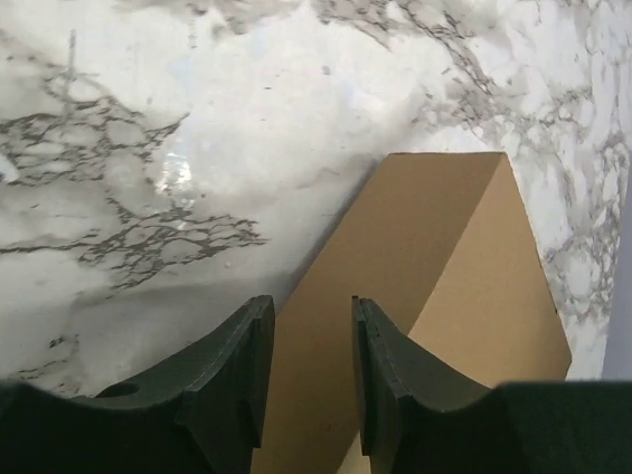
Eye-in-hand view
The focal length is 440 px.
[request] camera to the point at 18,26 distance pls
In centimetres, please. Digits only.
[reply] 12.5
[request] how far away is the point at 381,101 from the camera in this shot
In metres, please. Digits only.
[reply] 0.225
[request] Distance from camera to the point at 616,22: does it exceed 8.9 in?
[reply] yes
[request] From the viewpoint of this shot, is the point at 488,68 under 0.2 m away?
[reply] no
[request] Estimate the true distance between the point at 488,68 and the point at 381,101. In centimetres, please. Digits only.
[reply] 11.4
